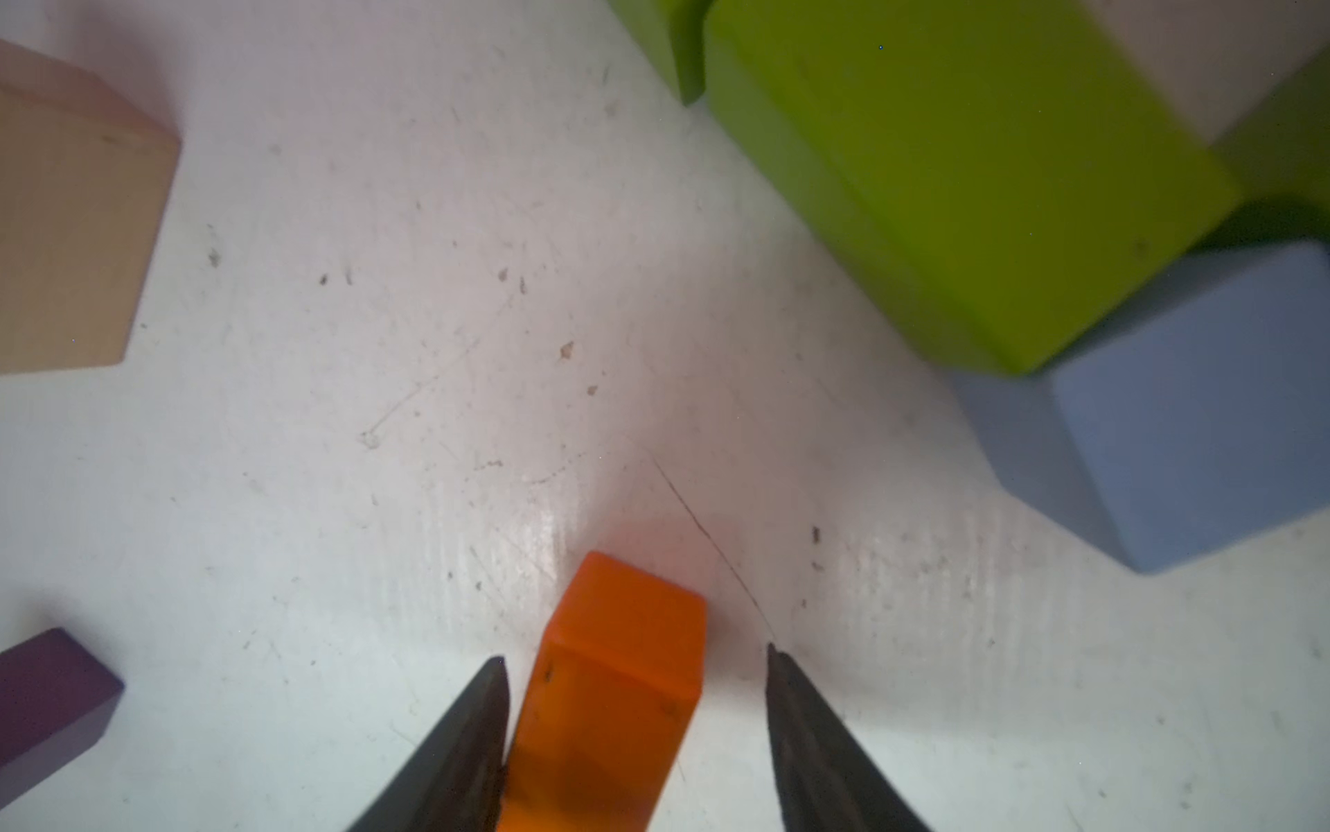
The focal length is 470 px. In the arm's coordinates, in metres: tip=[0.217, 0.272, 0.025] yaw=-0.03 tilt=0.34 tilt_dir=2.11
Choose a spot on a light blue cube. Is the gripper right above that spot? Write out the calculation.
Light blue cube: pixel (1186, 403)
Going straight down, the gripper lands at: (646, 681)
Gap right in the image ≈ 0.073 m
Gap up in the image ≈ 0.057 m
Image right, in the arm's axes = (cos(yaw), sin(yaw)) = (cos(-0.03), sin(-0.03)) = (1.000, -0.030)
Image up, in the arm's axes = (-sin(yaw), cos(yaw)) = (0.030, 1.000)
Move = gap right × image right + gap up × image up = 0.073 × (1.000, -0.030) + 0.057 × (0.030, 1.000) = (0.075, 0.055) m
Goal = tip + move = (0.217, 0.272) + (0.075, 0.055) = (0.292, 0.327) m
Distance to move = √(0.075² + 0.055²) = 0.093 m
Lined up (within 0.02 m)? 0.093 ≥ 0.02, so no
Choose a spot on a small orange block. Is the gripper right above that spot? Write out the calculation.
Small orange block: pixel (618, 692)
Going straight down, the gripper lands at: (646, 681)
Gap right in the image ≈ -0.002 m
Gap up in the image ≈ 0.008 m (as if seen from straight overhead; perspective puts the point's pixel below the landing spot)
Image right, in the arm's axes = (cos(yaw), sin(yaw)) = (cos(-0.03), sin(-0.03)) = (1.000, -0.030)
Image up, in the arm's axes = (-sin(yaw), cos(yaw)) = (0.030, 1.000)
Move = gap right × image right + gap up × image up = -0.002 × (1.000, -0.030) + 0.008 × (0.030, 1.000) = (-0.002, 0.008) m
Goal = tip + move = (0.217, 0.272) + (-0.002, 0.008) = (0.215, 0.280) m
Distance to move = √((-0.002)² + 0.008²) = 0.008 m
Lined up (within 0.02 m)? 0.008 < 0.02, so yes
